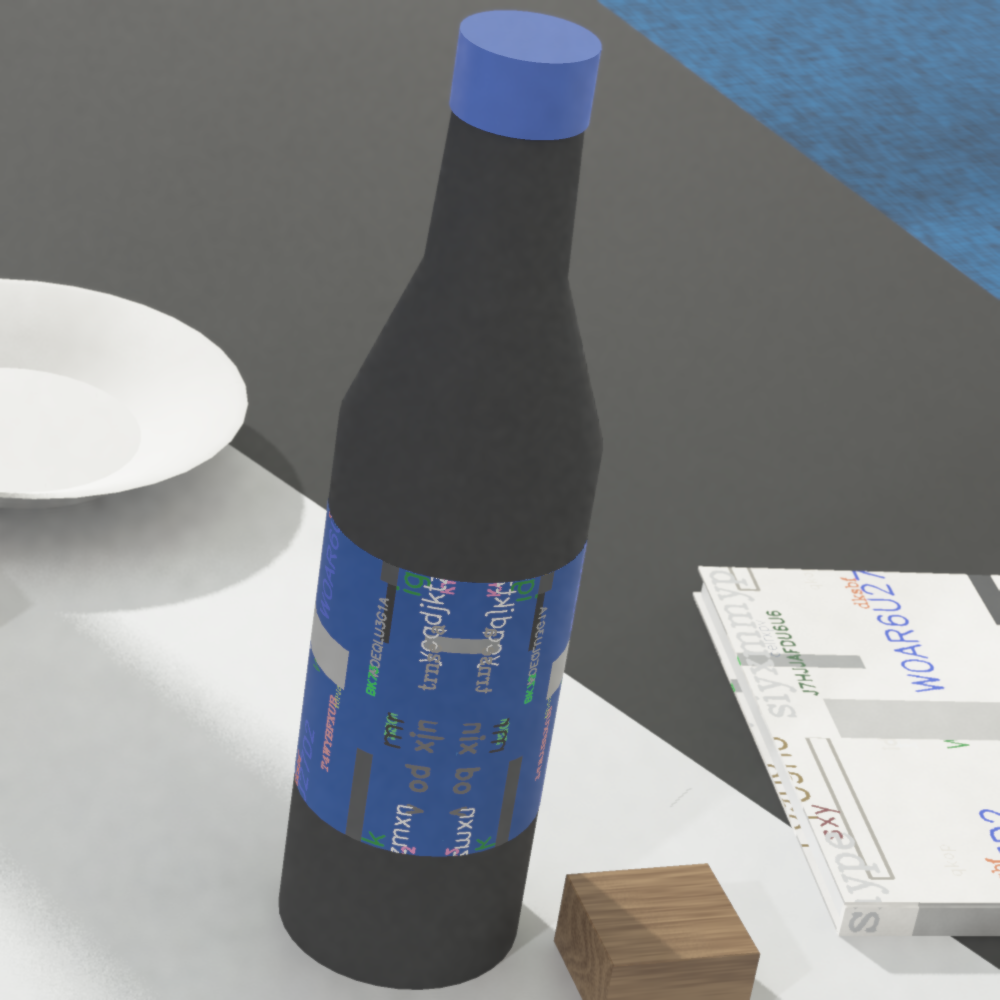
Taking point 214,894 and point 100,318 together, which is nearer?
point 214,894

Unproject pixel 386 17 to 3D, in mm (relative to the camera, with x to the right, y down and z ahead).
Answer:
(-51, -216, 1260)

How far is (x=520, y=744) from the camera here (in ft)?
2.13

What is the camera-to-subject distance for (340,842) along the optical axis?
25.99 inches

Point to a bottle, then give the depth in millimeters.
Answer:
(453, 545), 614 millimeters

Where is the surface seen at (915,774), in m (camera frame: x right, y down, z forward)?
(0.113, 0.075, 0.768)

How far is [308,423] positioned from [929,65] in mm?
2643

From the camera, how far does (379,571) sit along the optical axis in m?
0.62

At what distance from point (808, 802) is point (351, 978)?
0.14 metres

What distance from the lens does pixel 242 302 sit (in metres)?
0.99

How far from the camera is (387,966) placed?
2.202 ft

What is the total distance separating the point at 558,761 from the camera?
2.518 ft

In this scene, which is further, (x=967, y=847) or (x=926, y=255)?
(x=926, y=255)

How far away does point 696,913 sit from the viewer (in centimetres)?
68.1

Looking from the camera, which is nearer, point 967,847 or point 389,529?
point 389,529

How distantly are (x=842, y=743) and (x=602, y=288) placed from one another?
307 millimetres

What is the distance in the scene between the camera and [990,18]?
3.63 meters

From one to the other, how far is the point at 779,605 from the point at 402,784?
0.725 feet
